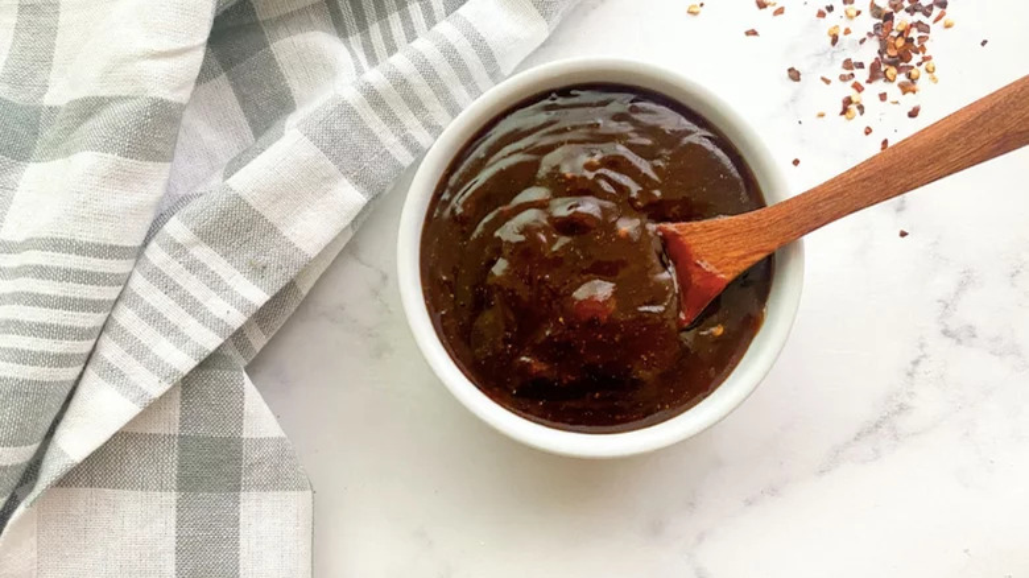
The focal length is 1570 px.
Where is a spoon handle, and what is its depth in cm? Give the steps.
Location: (906, 164)
Edges: (761, 235), (1028, 106)
Size in the image = √((1028 − 761)² + (235 − 106)²) = 297 px
Actual size ≈ 8.1 cm
Depth = focal length × actual size / size in the image = 1570 × 8.1 / 297 = 42.8 cm
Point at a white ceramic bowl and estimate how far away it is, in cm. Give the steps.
Location: (627, 438)
Edges: (492, 90), (706, 426)
Size in the image = √((706 − 492)² + (426 − 90)²) = 398 px
Actual size ≈ 11.4 cm
Depth = focal length × actual size / size in the image = 1570 × 11.4 / 398 = 45.0 cm
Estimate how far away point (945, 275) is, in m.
0.50
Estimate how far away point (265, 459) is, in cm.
48.3
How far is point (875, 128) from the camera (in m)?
0.50
